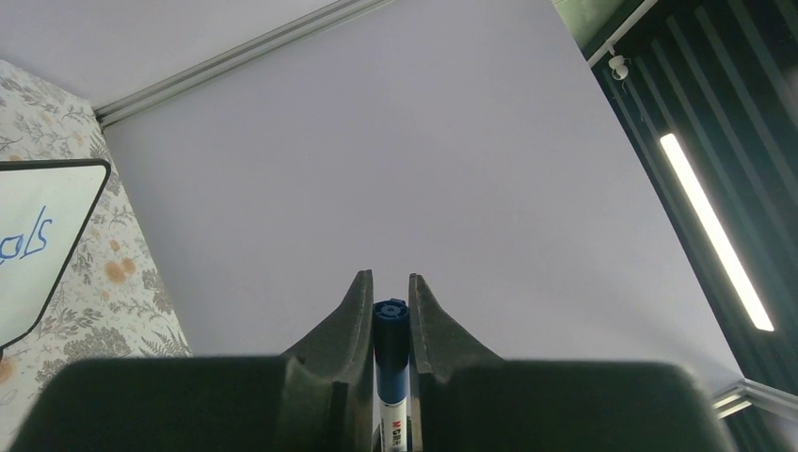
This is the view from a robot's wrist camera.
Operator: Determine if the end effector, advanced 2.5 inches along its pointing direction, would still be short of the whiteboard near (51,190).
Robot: yep
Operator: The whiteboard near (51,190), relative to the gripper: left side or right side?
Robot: left
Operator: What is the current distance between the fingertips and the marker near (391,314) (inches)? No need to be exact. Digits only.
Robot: 1
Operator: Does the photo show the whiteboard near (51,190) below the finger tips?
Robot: nope
